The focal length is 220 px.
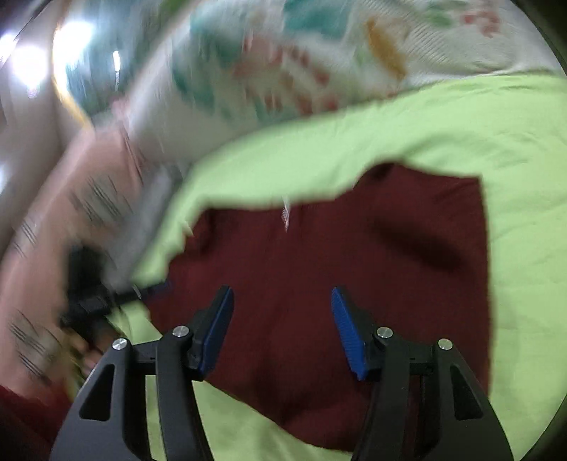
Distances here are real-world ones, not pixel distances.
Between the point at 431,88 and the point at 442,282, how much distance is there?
334 mm

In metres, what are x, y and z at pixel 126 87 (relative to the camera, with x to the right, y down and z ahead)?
(-0.749, -0.713, 0.674)

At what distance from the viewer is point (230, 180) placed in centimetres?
47.0

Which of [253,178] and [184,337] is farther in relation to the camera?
[253,178]

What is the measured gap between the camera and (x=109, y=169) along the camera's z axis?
59.8 centimetres

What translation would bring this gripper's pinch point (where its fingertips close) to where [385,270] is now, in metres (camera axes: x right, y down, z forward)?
(0.087, -0.006, 0.039)

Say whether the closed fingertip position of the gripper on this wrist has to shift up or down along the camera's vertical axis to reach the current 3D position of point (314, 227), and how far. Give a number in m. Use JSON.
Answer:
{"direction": "up", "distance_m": 0.045}

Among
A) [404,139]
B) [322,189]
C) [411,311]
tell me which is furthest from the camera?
[322,189]

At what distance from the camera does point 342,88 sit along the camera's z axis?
32.4 cm

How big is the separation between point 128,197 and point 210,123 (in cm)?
47.4

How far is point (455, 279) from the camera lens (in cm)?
12.1

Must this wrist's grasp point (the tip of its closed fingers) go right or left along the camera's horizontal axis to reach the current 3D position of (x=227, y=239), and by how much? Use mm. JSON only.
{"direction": "left", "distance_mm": 79}

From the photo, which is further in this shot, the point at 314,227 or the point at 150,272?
the point at 150,272

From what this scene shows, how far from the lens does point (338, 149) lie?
1.027 ft

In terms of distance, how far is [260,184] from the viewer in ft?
1.281

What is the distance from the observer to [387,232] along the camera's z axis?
0.605ft

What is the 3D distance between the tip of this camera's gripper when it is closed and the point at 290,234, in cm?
13.3

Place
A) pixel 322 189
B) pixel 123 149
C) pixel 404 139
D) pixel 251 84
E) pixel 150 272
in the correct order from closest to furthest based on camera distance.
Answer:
1. pixel 404 139
2. pixel 322 189
3. pixel 251 84
4. pixel 150 272
5. pixel 123 149

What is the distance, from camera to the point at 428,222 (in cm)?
15.9

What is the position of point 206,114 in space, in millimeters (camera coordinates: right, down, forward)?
(-187, -303, 469)

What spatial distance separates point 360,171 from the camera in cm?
26.2

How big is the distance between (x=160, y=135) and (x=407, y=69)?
0.690 metres

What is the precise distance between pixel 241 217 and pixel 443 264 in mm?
270

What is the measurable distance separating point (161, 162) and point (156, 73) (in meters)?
0.342

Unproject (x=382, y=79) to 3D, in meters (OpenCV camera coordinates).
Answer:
(0.176, -0.269, 0.279)

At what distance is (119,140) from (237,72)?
602mm

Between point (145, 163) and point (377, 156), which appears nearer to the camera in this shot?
point (377, 156)
